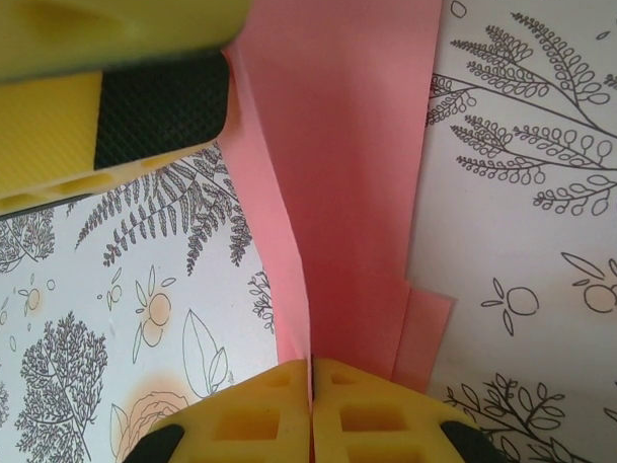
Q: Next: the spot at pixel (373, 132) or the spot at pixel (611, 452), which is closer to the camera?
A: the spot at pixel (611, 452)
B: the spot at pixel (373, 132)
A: A
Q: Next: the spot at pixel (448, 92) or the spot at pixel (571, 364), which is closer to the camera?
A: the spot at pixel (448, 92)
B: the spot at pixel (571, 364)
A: B
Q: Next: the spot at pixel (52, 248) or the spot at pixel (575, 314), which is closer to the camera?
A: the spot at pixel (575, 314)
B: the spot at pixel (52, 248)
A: A
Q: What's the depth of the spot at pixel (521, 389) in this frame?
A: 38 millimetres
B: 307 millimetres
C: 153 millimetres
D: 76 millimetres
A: D
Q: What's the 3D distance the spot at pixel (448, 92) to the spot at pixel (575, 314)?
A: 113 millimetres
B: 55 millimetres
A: B
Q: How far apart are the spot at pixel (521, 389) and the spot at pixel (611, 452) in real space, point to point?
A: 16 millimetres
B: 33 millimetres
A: A
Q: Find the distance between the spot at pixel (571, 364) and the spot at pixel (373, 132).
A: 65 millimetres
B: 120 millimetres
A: A
